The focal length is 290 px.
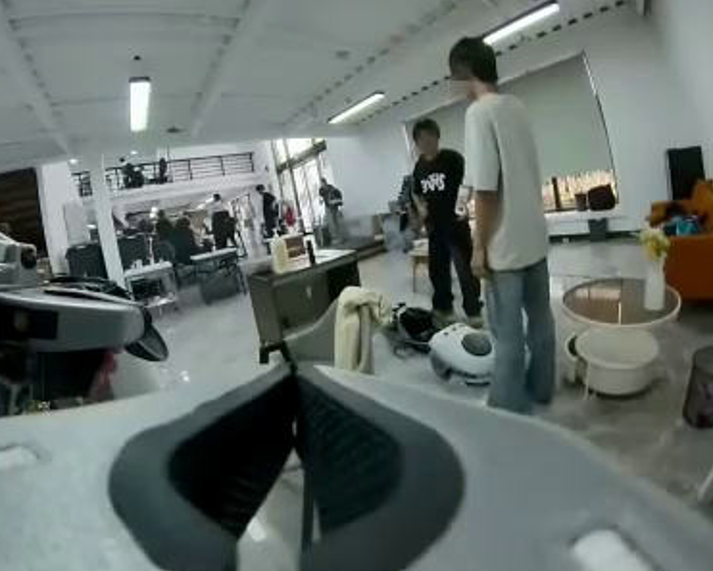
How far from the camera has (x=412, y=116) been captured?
15.357 ft

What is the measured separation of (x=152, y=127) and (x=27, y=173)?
2.50m

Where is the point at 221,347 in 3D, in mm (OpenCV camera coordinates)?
(-1288, 650, 2690)

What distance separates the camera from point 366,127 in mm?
4991

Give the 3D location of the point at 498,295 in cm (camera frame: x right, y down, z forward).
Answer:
(61.7, 5.6, 127.0)

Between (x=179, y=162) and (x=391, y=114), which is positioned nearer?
(x=179, y=162)

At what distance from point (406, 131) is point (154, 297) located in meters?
5.13

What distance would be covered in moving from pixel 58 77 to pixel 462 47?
345.2cm

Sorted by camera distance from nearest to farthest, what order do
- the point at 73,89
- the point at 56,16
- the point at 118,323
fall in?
1. the point at 118,323
2. the point at 56,16
3. the point at 73,89

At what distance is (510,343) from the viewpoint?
129.6 centimetres

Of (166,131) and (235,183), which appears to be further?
(235,183)

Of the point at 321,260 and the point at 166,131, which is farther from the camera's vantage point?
the point at 166,131

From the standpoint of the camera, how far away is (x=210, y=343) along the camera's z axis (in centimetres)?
279.5

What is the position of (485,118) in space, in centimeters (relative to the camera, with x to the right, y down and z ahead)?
(54.0, -62.8, 102.3)

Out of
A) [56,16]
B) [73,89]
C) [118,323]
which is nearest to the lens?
[118,323]

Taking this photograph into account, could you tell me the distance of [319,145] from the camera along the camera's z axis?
4.86 meters

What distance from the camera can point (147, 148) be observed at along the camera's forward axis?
327.6 centimetres

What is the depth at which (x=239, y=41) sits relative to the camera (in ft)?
5.95

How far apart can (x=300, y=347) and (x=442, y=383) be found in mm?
1029

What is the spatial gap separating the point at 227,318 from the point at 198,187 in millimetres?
2353

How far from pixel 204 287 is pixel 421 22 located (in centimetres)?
485.8

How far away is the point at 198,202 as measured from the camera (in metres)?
4.26

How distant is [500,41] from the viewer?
3.24 meters
